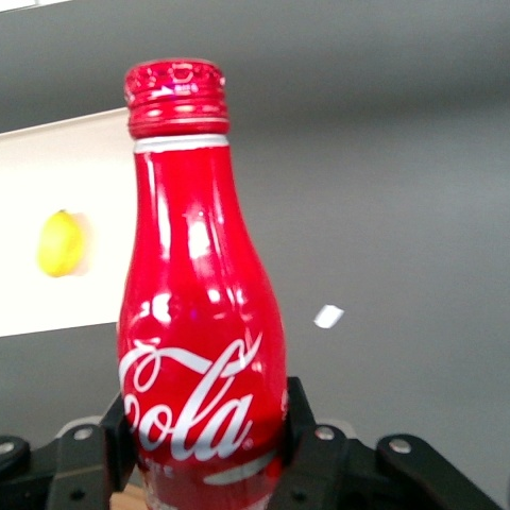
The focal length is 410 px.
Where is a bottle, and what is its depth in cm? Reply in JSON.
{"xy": [201, 339], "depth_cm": 10.0}
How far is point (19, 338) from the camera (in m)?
0.562
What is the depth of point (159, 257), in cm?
10.2
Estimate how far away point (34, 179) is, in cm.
53.9
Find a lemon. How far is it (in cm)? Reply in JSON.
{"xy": [62, 239], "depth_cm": 49.1}
